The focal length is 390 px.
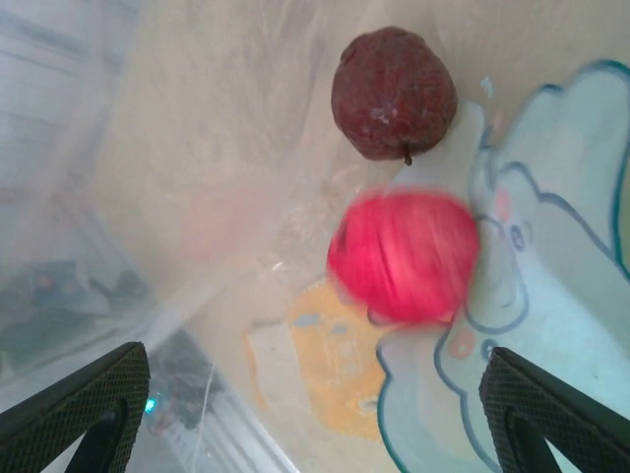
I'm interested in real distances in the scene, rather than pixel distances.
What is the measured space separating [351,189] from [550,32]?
0.160 m

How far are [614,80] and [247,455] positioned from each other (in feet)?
1.343

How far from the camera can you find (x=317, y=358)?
0.317m

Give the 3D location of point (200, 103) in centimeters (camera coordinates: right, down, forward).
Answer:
(-11.9, -13.7, 40.7)

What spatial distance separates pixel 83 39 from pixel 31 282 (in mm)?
318

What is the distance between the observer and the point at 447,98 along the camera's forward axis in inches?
8.99

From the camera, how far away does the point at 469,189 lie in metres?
0.256

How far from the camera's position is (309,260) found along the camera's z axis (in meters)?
0.329

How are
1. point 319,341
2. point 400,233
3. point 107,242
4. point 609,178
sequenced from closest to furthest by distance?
1. point 400,233
2. point 609,178
3. point 319,341
4. point 107,242

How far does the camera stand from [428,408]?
0.884 ft

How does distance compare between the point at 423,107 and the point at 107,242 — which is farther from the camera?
the point at 107,242

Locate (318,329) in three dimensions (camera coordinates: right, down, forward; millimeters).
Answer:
(5, 78, 317)

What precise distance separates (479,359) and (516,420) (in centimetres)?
18.8

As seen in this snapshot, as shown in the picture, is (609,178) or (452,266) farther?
(609,178)

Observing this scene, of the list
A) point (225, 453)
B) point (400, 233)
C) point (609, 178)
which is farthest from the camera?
point (225, 453)

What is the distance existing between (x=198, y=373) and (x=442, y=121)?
1.127 feet

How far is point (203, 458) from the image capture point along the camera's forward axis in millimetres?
407

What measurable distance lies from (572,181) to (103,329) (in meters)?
0.539

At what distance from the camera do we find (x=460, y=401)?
257mm

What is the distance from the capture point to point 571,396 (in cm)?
6.5

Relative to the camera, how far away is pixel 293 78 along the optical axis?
1.108ft

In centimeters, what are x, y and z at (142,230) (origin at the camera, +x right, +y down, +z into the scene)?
(-20.7, -0.5, 46.8)

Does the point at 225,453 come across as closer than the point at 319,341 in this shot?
No
